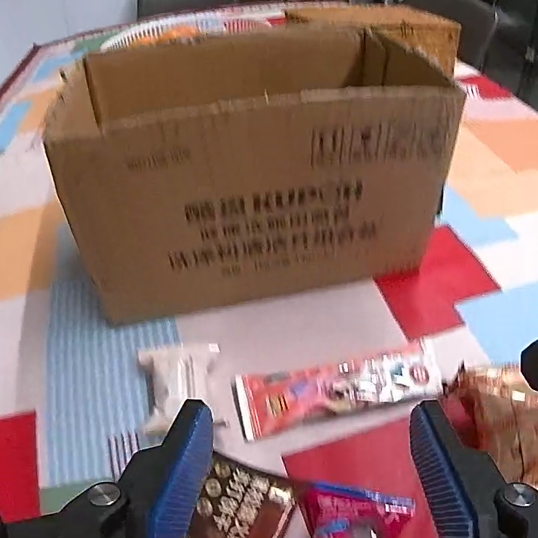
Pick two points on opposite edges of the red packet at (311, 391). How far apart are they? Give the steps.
Physical span ≈ 12.6 cm
Edge pixels: (237, 410), (435, 362)
Span in pixels = √((435 - 237)² + (410 - 362)²) = 204 px
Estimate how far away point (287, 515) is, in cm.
20.2
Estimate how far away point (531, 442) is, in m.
0.210
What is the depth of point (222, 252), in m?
0.265
